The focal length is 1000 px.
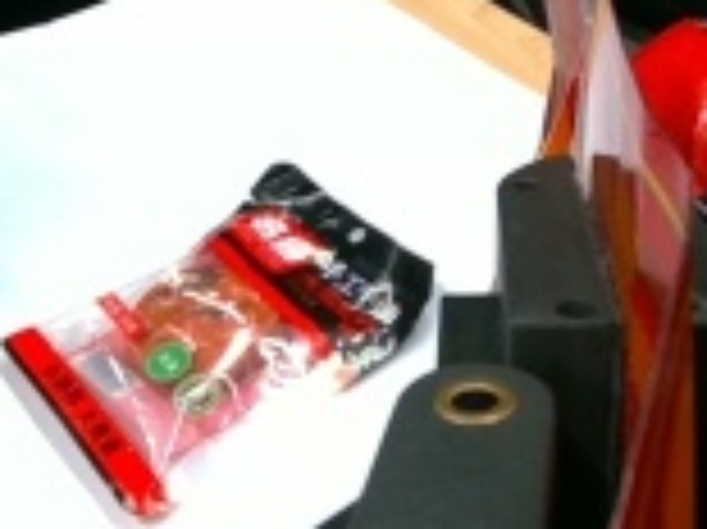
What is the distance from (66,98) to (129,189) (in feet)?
0.31

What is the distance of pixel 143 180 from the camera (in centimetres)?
51.8

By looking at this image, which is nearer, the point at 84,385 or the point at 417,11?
the point at 84,385

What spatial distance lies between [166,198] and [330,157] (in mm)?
85

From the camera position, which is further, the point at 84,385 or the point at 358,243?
the point at 358,243

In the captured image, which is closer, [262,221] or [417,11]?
[262,221]

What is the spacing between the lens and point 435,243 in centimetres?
47.3

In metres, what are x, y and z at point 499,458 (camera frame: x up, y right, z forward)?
(-0.012, 0.010, 0.065)

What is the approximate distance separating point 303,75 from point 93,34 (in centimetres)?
13.9

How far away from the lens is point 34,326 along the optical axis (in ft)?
1.41

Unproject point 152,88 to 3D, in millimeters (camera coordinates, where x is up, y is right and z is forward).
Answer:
(101, -112, 581)

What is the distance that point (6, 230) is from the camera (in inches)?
19.50

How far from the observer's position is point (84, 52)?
0.61m

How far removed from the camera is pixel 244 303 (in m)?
0.42

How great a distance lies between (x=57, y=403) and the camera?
0.40m

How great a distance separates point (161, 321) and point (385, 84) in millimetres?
226

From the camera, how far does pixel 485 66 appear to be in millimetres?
586
